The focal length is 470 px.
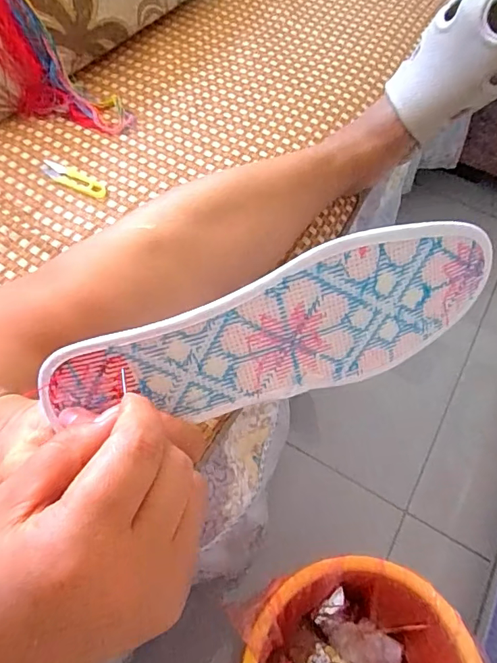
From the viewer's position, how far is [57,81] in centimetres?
63.0

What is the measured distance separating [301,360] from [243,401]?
0.038 m

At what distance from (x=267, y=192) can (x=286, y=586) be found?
43.0cm

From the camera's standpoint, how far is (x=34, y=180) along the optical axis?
1.910 ft

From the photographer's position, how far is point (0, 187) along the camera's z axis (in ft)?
1.882

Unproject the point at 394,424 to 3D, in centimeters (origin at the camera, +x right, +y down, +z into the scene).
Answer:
(35.2, 22.5, 112.3)

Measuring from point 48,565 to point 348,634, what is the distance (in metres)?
0.584

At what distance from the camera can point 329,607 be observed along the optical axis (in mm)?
599

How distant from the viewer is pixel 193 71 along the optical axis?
0.707 m

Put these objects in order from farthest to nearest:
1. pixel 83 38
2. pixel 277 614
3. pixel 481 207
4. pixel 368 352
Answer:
pixel 481 207 → pixel 83 38 → pixel 277 614 → pixel 368 352

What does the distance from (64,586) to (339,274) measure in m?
0.170

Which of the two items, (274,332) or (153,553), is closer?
(153,553)

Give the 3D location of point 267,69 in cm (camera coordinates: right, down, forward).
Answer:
(3.0, -39.6, 71.4)

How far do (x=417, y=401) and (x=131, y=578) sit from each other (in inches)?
42.32

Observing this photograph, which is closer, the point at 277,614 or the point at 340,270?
the point at 340,270

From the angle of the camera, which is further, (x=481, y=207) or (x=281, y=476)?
(x=481, y=207)

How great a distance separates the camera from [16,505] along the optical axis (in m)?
0.176

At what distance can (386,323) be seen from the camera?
0.252 meters

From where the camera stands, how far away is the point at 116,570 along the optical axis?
6.18 inches

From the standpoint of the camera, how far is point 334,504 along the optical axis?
81.6 centimetres

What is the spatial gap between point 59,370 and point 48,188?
1.352ft

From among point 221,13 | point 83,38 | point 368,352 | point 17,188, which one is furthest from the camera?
point 221,13

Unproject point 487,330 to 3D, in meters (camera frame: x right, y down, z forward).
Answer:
(0.625, -0.003, 1.209)
